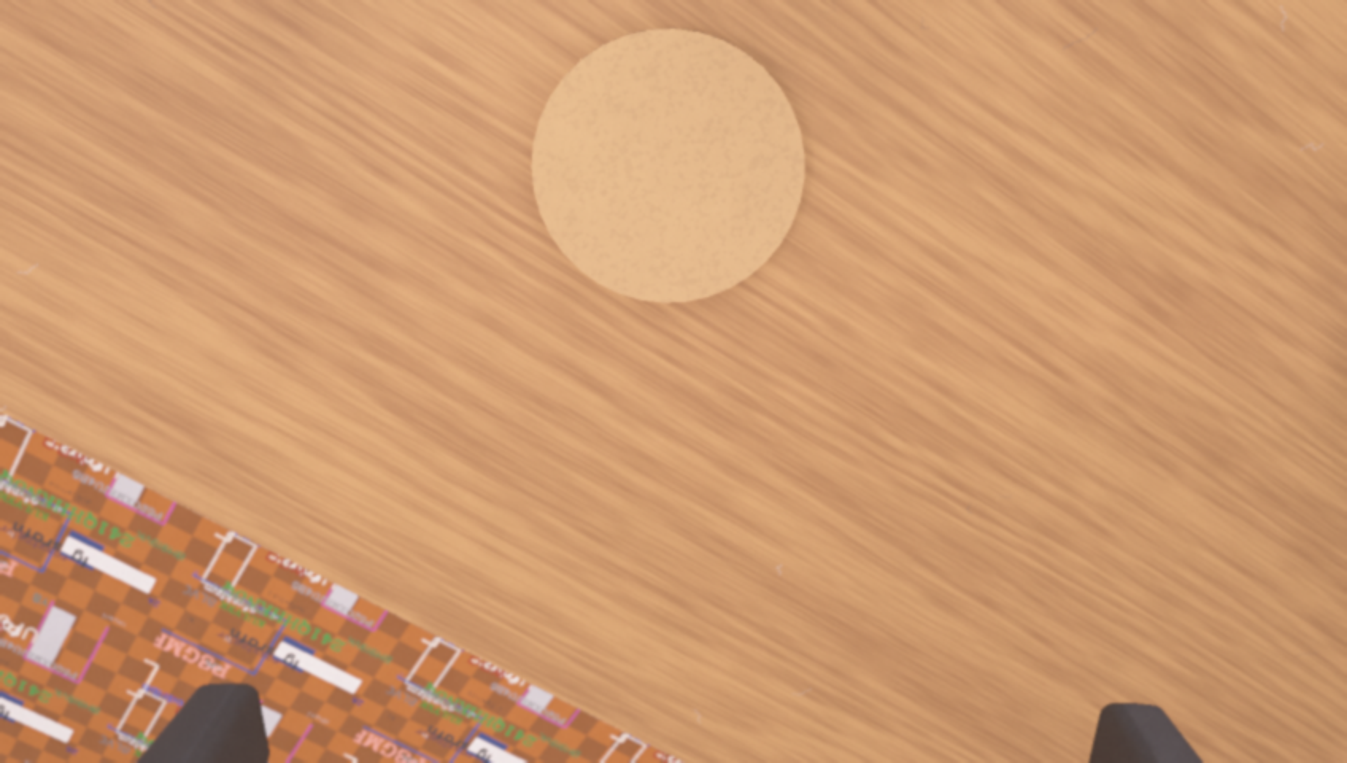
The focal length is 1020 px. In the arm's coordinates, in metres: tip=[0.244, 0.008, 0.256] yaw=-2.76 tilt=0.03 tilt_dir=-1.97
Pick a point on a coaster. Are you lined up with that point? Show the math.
Coaster: pixel (667, 166)
Going straight down, the gripper lands at: (672, 207)
Error right in the image ≈ -0.002 m
Error up in the image ≈ 0.014 m
Image right, in the arm's axes = (cos(yaw), sin(yaw)) = (cos(-2.76), sin(-2.76)) = (-0.928, -0.372)
Image up, in the arm's axes = (-sin(yaw), cos(yaw)) = (0.372, -0.928)
Move = error right × image right + error up × image up = -0.002 × (-0.928, -0.372) + 0.014 × (0.372, -0.928) = (0.007, -0.012) m
New position = tip + move = (0.244, 0.008) + (0.007, -0.012) = (0.251, -0.004) m
Length of the move = √(0.007² + (-0.012)²) = 0.014 m
Lined up (within 0.02 m)? 0.014 < 0.02, so yes
